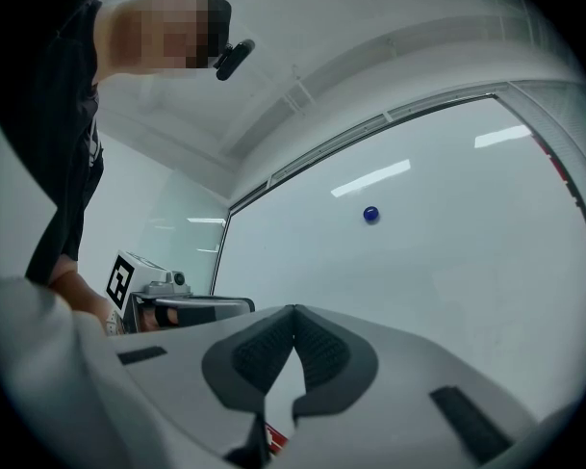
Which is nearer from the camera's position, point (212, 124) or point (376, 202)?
point (376, 202)

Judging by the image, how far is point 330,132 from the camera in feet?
3.48

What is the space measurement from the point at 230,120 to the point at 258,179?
1.38 meters

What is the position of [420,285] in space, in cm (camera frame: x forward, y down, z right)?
(17.7, 7.9, 19.7)

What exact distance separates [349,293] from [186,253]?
5.715 ft

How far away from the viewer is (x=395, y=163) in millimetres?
263

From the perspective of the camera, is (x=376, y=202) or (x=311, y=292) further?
(x=311, y=292)

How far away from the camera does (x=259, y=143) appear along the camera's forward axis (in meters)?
2.32

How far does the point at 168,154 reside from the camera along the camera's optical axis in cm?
163.5

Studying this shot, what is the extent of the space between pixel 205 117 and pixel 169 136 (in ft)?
2.16

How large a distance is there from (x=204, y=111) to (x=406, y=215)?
2.96m

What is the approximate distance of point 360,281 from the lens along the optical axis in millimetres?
246

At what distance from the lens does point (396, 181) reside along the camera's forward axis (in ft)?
0.83

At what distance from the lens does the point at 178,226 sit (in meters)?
1.37

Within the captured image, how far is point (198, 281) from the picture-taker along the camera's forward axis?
4.853 feet

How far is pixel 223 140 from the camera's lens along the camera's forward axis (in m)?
2.16

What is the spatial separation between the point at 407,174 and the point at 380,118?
3.156ft

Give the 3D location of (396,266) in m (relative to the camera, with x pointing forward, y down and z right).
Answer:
(0.212, 0.053, 0.174)

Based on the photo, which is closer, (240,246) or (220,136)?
(240,246)

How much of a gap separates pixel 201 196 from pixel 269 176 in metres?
0.95

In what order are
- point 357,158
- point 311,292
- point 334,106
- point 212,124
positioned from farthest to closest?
point 212,124 > point 334,106 > point 357,158 > point 311,292

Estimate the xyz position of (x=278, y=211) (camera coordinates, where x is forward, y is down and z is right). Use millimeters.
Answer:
(498, -80, -50)

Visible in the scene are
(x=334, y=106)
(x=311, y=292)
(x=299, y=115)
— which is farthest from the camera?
(x=299, y=115)
